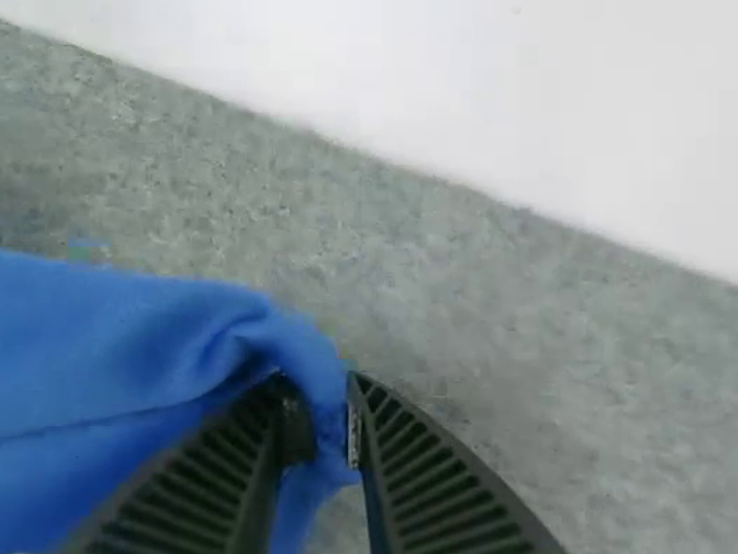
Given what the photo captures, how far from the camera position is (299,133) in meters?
0.372

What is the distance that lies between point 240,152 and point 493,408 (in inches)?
7.62

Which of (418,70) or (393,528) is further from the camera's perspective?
(418,70)

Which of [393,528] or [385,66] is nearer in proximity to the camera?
[393,528]

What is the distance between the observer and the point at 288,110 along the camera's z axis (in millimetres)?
378

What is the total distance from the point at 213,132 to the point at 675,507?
0.314 meters

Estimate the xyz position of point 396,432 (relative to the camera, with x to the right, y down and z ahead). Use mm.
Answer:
(5, 28, 112)

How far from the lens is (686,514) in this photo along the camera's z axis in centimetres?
32.2

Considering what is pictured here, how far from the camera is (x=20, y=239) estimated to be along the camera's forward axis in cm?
28.9

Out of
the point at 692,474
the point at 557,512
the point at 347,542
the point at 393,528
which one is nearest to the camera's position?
the point at 393,528

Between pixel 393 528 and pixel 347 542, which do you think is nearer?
pixel 393 528

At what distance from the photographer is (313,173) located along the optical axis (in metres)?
0.360

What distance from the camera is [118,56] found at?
0.359 metres

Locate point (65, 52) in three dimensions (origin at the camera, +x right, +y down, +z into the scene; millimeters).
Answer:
(-167, -123, 349)

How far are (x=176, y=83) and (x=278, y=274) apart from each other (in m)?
0.134

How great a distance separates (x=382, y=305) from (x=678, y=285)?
0.206 m

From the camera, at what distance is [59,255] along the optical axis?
0.291m

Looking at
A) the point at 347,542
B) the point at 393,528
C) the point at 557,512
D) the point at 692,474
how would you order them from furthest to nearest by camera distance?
the point at 692,474 > the point at 557,512 > the point at 347,542 > the point at 393,528

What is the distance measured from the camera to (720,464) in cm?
34.4

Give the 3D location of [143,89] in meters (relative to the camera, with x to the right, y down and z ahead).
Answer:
(-0.125, -0.105, 0.353)

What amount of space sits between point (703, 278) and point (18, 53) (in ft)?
1.415

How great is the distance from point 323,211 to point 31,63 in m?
0.174

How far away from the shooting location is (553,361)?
345 millimetres
